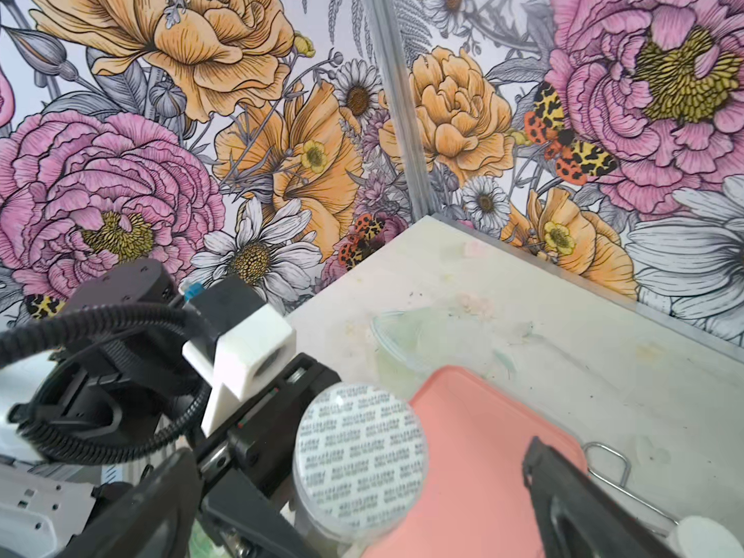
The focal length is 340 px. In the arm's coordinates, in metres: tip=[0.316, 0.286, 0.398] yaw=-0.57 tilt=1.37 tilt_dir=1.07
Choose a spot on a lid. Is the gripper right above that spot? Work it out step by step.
Lid: at (359, 454)
Going straight down, the gripper lands at: (403, 516)
Gap right in the picture ≈ -0.013 m
Gap up in the picture ≈ 0.017 m
Picture right, in the arm's axes = (cos(yaw), sin(yaw)) = (cos(-0.57), sin(-0.57)) = (0.842, -0.540)
Picture up, in the arm's axes = (-sin(yaw), cos(yaw)) = (0.540, 0.842)
Move = gap right × picture right + gap up × picture up = -0.013 × (0.842, -0.540) + 0.017 × (0.540, 0.842) = (-0.002, 0.021) m
Target = tip + move = (0.316, 0.286) + (-0.002, 0.021) = (0.314, 0.307) m
Length of the move = √((-0.002)² + 0.021²) = 0.021 m
Lined up (within 0.02 m)? 0.021 ≥ 0.02, so no
